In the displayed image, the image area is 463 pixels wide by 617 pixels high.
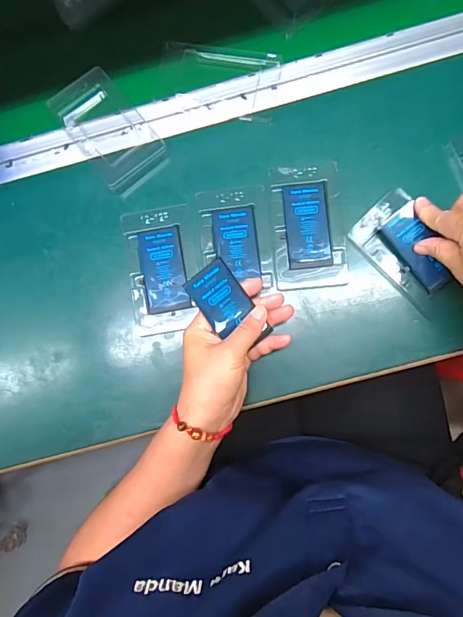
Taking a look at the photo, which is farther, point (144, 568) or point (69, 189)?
point (69, 189)

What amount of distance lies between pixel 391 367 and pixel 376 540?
193 mm

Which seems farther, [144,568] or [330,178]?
[330,178]

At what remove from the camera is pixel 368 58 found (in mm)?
431

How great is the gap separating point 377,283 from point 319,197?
0.11 m

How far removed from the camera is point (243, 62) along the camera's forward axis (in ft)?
1.46

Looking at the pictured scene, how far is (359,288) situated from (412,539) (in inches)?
9.17

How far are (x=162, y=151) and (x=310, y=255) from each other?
190 millimetres

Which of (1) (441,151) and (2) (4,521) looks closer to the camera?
(1) (441,151)

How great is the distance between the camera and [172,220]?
0.42m

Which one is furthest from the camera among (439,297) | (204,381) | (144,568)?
(439,297)

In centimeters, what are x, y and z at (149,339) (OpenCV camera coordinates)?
(-8.4, 3.2, 42.1)

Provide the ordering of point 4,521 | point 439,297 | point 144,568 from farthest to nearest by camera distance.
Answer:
point 4,521 > point 439,297 > point 144,568

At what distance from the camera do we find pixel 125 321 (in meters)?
0.42

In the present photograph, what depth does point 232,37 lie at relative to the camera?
446 millimetres

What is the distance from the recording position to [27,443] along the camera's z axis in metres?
0.42

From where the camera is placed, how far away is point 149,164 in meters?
0.43

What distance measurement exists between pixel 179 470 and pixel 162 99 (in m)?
0.38

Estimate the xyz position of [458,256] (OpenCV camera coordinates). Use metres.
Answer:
(0.196, -0.045, 0.354)

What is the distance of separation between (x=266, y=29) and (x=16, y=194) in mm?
326

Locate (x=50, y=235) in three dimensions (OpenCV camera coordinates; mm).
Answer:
(-194, -79, 438)

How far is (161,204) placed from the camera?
0.43 m

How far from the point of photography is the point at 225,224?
422 mm
